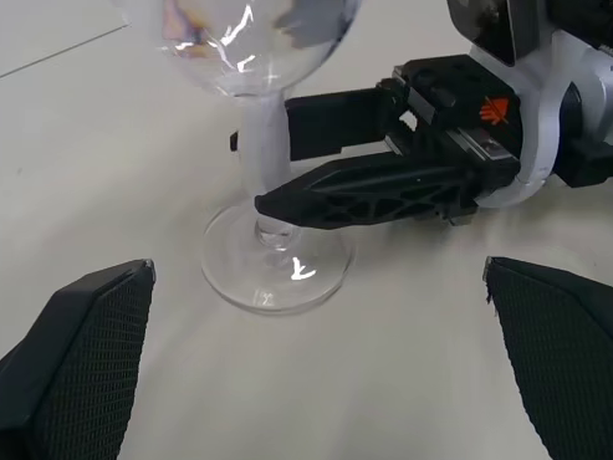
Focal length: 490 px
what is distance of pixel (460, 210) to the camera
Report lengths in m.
Close to 0.198 metres.
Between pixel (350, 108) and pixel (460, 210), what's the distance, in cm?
The distance is about 6.5 centimetres.
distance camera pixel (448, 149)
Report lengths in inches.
Roughly 7.3 inches from the viewpoint.
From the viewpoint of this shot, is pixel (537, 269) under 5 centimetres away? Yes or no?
No
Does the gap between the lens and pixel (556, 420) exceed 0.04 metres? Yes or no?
Yes
